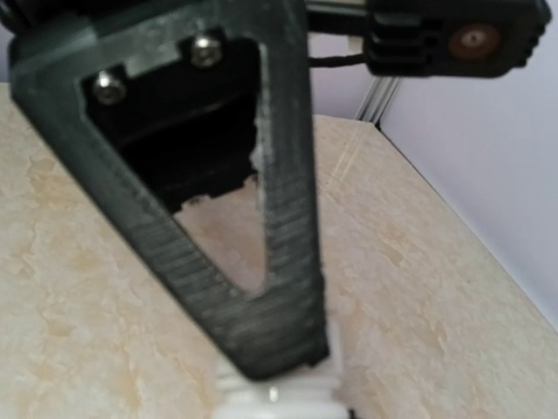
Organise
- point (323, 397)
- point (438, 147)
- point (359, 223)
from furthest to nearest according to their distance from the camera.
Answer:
point (438, 147)
point (359, 223)
point (323, 397)

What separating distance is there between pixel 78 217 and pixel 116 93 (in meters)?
0.34

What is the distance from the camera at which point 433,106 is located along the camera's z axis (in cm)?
75.5

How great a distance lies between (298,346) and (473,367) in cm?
41.9

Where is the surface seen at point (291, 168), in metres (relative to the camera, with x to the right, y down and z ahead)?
(0.003, -0.008, 0.082)

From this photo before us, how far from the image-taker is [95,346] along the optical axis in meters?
0.30

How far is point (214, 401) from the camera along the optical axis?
304 millimetres

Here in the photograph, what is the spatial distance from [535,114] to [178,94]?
645mm

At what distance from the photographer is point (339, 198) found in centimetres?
57.9

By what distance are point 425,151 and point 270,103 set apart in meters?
0.74

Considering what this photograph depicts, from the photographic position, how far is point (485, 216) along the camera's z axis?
0.66 meters

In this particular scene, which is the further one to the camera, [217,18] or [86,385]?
[86,385]

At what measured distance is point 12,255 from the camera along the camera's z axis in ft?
1.10

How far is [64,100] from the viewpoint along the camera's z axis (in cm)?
8.1

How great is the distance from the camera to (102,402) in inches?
10.77

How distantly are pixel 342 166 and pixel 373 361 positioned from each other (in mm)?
335

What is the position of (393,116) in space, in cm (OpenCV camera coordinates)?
(23.3, -18.2, 84.5)

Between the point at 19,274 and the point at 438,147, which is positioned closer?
the point at 19,274

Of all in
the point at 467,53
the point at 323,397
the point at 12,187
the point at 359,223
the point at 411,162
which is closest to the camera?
the point at 323,397

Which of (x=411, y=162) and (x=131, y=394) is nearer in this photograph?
(x=131, y=394)

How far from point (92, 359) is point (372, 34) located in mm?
282

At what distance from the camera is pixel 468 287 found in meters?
0.52

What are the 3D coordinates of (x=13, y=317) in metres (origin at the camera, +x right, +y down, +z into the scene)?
(-0.192, 0.079, 0.295)
